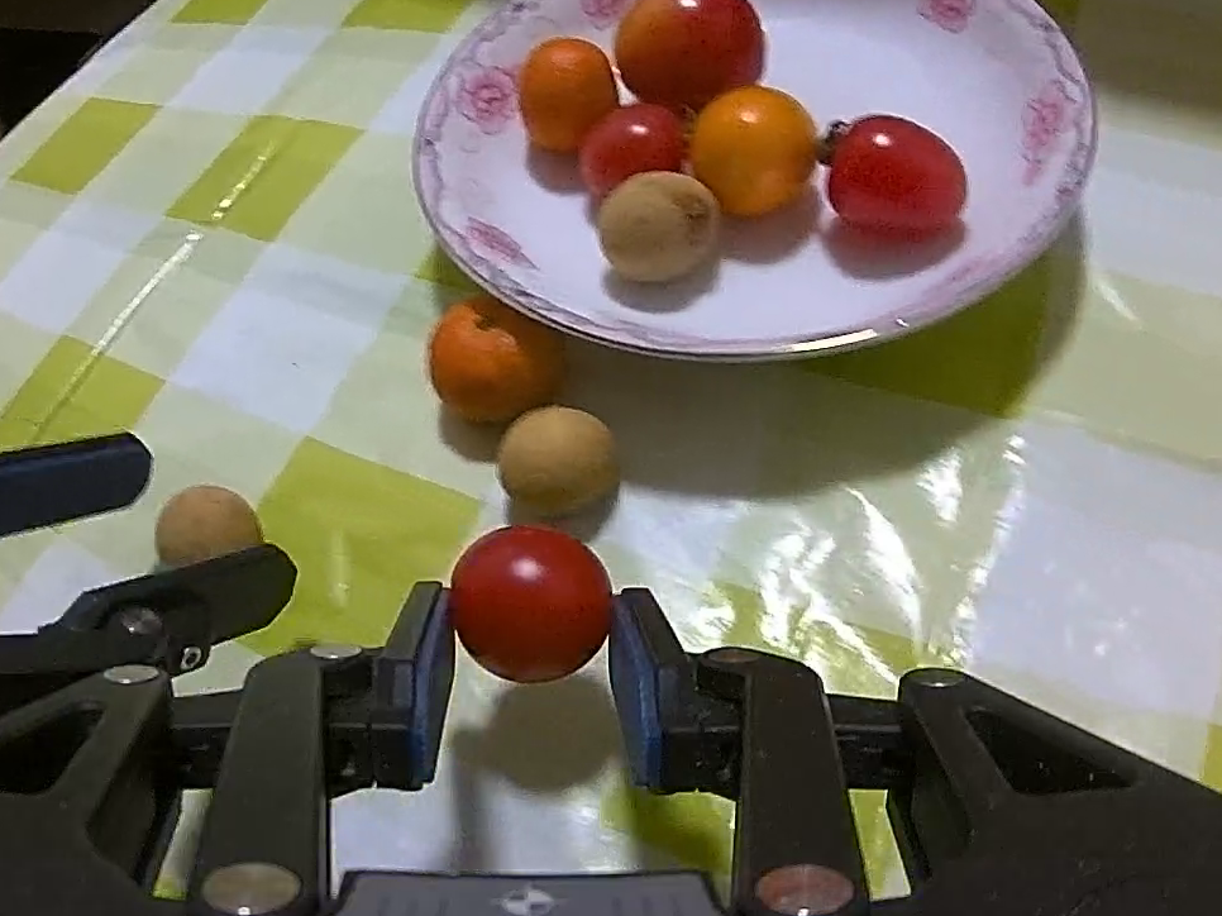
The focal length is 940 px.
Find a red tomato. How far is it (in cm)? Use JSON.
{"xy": [529, 595], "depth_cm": 13.6}
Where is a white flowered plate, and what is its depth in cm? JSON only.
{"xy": [881, 18], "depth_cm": 26.4}
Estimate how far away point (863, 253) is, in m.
0.22
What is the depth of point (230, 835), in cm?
6.3
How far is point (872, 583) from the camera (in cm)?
18.1
